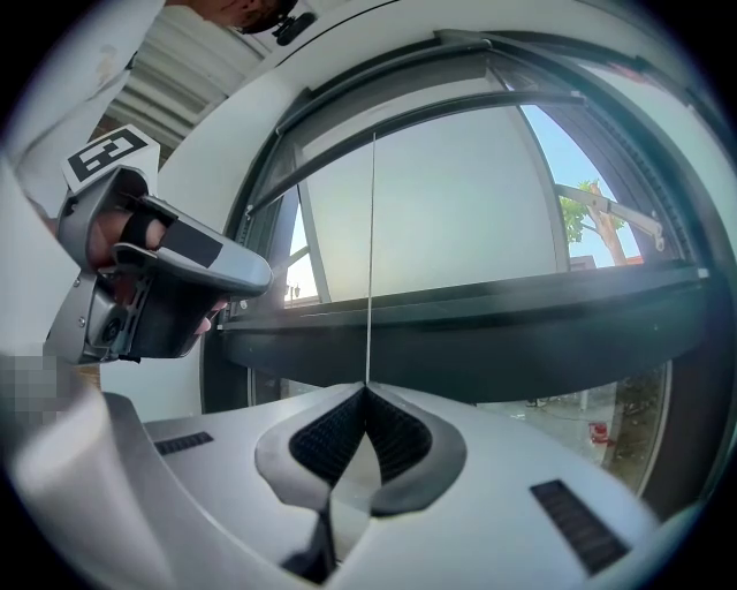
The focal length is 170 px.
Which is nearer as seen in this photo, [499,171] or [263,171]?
[499,171]

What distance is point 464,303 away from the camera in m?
0.128

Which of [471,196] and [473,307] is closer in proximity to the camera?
[473,307]

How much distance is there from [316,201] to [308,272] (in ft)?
0.914

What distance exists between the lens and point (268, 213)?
1.573 ft

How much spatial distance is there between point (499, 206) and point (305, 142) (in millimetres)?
744

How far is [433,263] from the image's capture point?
47.6 cm

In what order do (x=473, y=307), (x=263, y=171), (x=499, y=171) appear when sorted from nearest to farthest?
(x=473, y=307)
(x=499, y=171)
(x=263, y=171)

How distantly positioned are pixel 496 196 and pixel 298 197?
68.4 centimetres

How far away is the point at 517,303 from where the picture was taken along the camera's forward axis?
0.108 metres

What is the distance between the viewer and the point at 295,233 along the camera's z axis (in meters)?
0.605

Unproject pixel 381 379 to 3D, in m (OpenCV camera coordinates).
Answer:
(0.014, 0.081, 0.160)

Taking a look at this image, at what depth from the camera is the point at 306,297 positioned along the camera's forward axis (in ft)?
1.964

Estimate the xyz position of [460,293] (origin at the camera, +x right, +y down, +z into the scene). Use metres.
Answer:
(0.082, -0.003, 0.144)

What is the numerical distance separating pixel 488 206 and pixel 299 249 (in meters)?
0.613

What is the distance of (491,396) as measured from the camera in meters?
0.115

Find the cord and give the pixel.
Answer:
(372, 242)

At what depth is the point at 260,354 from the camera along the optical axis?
257mm
